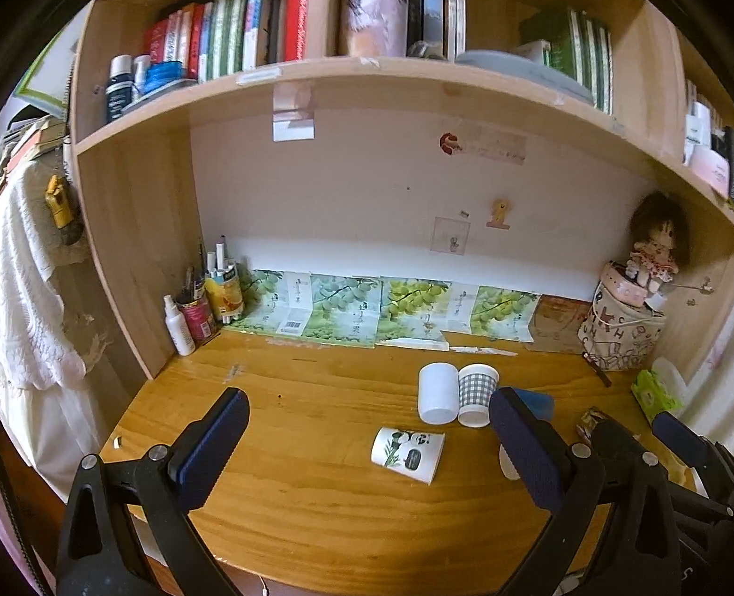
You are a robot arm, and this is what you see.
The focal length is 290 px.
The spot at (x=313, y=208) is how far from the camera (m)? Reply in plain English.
The depth of the spot at (x=313, y=208) is 0.533m.
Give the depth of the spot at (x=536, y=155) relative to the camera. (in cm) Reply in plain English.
From where the picture was taken, the spot at (x=536, y=155) is about 41.8cm away.
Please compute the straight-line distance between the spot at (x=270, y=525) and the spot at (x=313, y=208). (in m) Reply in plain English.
The segment joining the spot at (x=270, y=525) and the spot at (x=313, y=208) has a length of 0.531m.
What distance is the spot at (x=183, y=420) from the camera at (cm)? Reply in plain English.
Measured from the camera, the spot at (x=183, y=420) is 37.5cm away.
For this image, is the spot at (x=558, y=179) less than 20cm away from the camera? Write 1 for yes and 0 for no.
0
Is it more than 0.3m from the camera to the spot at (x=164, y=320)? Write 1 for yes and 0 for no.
1
